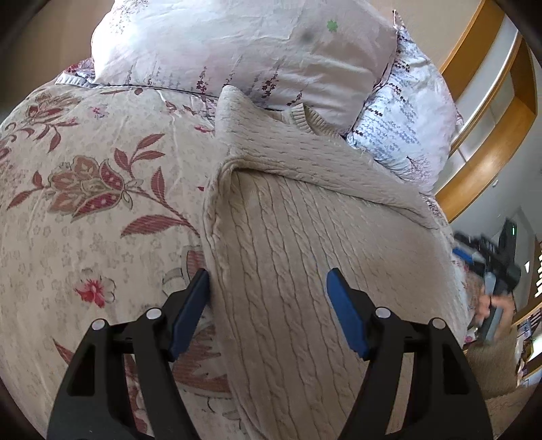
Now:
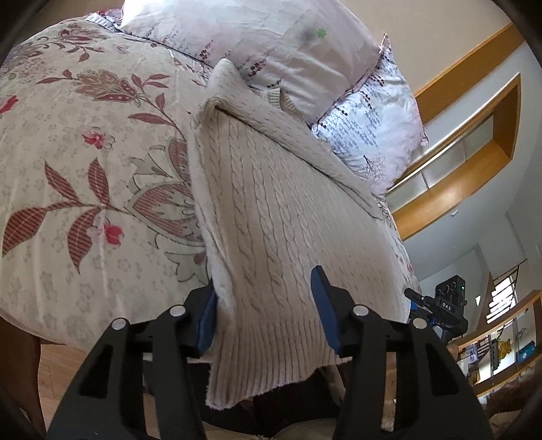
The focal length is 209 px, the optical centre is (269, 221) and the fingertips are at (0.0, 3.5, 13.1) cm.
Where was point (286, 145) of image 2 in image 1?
[330, 187]
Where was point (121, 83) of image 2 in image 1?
[102, 173]
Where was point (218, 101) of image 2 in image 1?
[234, 164]
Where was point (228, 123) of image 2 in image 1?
[254, 189]
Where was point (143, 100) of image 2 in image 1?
[134, 193]
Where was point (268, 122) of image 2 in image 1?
[303, 162]
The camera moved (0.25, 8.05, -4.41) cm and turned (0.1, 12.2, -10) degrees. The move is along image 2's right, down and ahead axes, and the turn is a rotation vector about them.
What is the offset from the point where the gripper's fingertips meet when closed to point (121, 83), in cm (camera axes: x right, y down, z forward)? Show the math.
In image 1: (102, 173)
Lens distortion: too large to triangulate
Depth by eye ≈ 14.3 cm
Right of the camera ≈ -15.9 cm
Down from the camera ≈ -14.7 cm
Offset = (right, down, depth) - fingertips = (-15.9, -14.7, 14.3) - (0.0, 3.5, 13.1) = (-15.9, -18.2, 1.2) cm
If I closed now, would that point be between the fingertips? no
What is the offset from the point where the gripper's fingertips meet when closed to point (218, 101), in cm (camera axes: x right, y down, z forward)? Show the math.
In image 1: (234, 164)
Lens distortion: too large to triangulate
Depth by eye ≈ 20.7 cm
Right of the camera ≈ -5.9 cm
Down from the camera ≈ -13.8 cm
Offset = (right, down, depth) - fingertips = (-5.9, -13.8, 20.7) - (0.0, 3.5, 13.1) = (-5.9, -17.3, 7.6) cm
If I closed now, would that point be between the fingertips? no
